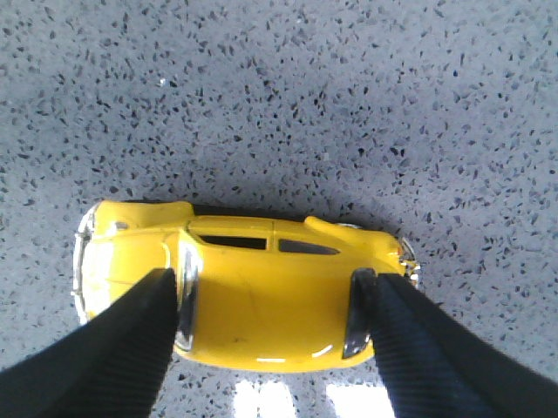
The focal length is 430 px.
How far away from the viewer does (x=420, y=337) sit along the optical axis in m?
0.09

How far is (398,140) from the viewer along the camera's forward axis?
152mm

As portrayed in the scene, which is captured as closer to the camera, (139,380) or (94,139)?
(139,380)

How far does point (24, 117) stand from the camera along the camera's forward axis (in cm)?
14.7

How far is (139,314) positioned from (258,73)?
9.3cm

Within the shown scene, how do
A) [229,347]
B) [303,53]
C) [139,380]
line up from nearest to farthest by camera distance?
1. [139,380]
2. [229,347]
3. [303,53]

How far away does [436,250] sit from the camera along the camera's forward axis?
0.16 meters

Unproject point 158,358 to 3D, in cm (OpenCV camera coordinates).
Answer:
(-2.7, 3.7, 10.1)

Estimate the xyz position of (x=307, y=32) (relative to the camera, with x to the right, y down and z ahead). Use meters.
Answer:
(0.011, -0.057, 0.147)

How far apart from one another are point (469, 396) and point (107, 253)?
9.8cm

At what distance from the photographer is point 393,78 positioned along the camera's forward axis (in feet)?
0.49

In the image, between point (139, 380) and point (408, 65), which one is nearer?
point (139, 380)

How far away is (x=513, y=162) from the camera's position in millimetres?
154

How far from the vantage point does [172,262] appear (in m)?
0.12

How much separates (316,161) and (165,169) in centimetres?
5.3

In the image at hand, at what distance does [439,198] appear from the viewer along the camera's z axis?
154 millimetres

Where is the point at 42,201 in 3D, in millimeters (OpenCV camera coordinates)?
(-81, 1, 150)

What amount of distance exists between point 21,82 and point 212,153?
0.07 metres

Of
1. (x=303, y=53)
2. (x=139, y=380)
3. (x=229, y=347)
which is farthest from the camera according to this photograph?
(x=303, y=53)

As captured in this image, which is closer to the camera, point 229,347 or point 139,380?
point 139,380

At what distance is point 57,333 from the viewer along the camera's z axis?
0.15m

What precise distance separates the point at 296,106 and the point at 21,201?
0.10 meters
